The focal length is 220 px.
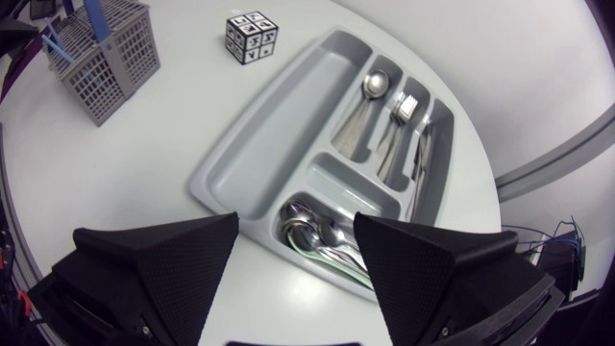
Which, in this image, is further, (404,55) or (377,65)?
(404,55)

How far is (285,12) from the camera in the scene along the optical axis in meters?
0.41

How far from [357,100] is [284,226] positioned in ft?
0.77

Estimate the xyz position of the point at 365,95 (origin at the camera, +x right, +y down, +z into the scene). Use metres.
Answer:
(0.112, -0.112, 0.344)

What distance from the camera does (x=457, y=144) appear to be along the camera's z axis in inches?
15.28

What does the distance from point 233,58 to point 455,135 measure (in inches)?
15.71

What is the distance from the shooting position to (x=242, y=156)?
260 mm

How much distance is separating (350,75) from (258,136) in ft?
0.69

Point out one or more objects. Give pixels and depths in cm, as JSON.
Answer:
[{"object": "grey plastic drawer tray", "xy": [240, 164], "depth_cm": 25.6}]

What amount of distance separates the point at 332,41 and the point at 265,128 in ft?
0.69

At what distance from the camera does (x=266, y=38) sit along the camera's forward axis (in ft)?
0.97

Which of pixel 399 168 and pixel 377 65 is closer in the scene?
pixel 399 168

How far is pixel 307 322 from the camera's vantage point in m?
0.20

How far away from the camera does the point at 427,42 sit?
0.46m

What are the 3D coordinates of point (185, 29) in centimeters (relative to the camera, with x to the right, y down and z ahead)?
(-21.9, -25.8, 32.6)

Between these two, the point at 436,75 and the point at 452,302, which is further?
the point at 436,75

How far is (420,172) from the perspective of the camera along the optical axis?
31.5cm

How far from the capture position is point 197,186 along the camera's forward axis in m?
0.20
